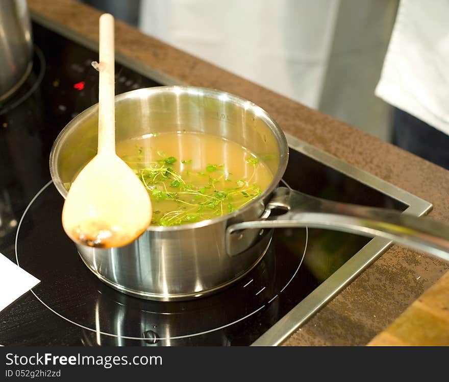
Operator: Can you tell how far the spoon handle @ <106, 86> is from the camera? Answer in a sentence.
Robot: That's 688 mm.
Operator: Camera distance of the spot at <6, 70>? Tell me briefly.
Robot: 834 mm or so.
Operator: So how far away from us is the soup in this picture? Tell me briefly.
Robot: Estimated at 726 mm.
